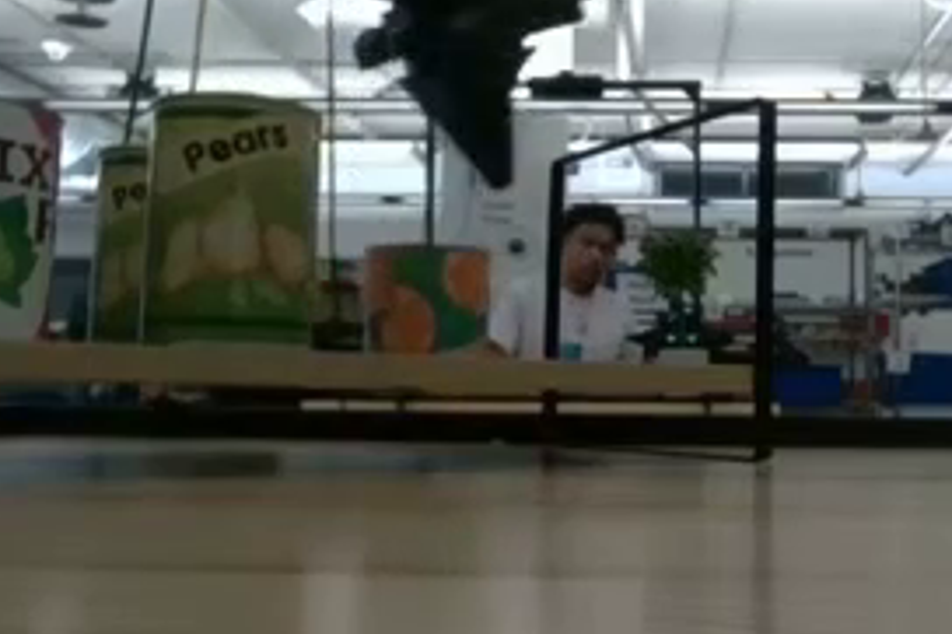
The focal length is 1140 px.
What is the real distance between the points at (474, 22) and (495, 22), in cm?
0.9
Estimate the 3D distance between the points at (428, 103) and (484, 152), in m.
0.04
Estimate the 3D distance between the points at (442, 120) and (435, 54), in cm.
3.7
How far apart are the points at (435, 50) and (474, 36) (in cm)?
10.4
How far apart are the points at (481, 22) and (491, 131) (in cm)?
10.0
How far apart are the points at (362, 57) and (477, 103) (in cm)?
9.5
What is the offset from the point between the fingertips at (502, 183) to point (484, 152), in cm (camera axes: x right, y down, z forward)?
-0.7, -1.5, -1.8
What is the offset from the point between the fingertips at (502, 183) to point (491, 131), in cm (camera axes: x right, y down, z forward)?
-0.3, -2.6, -2.0
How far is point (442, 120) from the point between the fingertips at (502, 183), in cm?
4.6
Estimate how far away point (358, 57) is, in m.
0.65
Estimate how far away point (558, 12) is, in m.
0.53
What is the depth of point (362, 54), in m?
0.64
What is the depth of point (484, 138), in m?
0.60
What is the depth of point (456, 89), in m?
0.58
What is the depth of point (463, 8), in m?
0.52
